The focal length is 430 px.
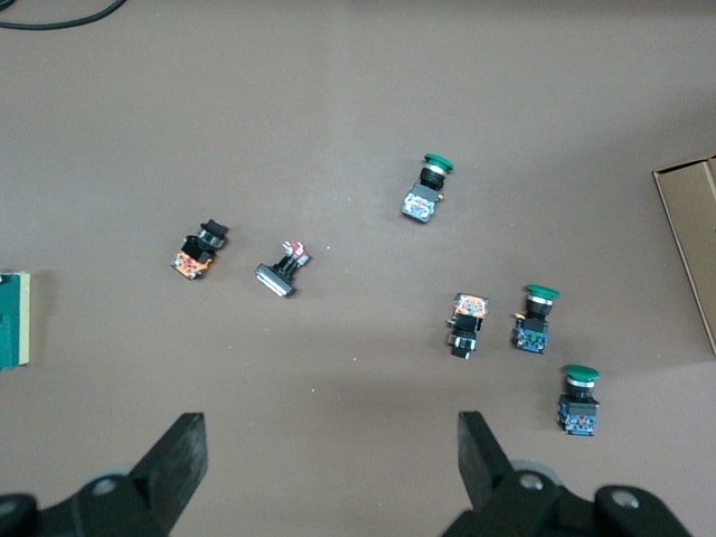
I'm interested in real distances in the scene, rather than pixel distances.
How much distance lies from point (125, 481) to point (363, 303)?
1.457 feet

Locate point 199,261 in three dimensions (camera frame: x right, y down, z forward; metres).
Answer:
(-0.199, -0.011, 0.535)

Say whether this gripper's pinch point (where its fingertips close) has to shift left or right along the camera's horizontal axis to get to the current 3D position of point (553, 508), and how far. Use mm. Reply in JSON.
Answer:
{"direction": "right", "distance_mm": 54}

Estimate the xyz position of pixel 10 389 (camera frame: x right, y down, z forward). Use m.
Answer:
(-0.471, 0.161, 0.577)

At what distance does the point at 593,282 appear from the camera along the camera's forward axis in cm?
53.5

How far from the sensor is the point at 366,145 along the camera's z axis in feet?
1.798

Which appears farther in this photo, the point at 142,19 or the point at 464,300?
the point at 142,19

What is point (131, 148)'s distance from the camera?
0.565 meters

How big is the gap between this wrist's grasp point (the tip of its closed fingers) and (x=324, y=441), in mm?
425

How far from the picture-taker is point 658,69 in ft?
1.731

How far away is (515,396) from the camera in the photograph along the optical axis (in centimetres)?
54.2

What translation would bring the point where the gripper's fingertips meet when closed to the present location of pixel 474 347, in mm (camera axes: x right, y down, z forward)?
(148, 33, 357)

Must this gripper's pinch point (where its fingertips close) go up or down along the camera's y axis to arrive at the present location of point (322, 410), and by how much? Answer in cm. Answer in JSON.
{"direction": "down", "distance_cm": 12.0}

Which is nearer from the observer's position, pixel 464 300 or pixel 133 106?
pixel 464 300

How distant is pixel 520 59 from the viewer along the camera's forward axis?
53.7cm

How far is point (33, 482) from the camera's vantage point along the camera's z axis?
57.8 cm

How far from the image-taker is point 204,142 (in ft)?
1.836

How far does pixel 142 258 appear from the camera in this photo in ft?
1.856

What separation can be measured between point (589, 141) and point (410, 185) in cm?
22.8

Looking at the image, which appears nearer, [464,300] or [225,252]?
[464,300]

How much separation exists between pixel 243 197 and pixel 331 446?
1.117 ft

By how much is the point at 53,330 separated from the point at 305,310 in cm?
34.2

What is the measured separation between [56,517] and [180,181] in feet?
1.698

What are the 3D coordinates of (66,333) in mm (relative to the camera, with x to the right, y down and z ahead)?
(-392, 85, 571)

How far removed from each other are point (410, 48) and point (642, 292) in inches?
16.57
